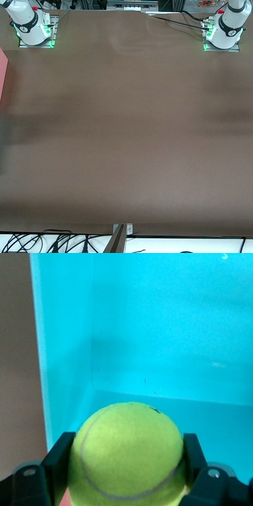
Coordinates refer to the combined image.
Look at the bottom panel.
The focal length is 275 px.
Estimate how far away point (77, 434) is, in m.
0.14
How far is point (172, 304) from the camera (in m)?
0.26
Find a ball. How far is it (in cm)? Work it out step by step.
Location: (128, 457)
Endpoints: (69, 459), (182, 459)
Size in pixels = 182 - 69 = 113 px
True size ≈ 5.5 cm
Distance = focal length × true size / size in pixels = 275 × 5.5 / 113 = 13.4 cm
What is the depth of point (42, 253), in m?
0.15
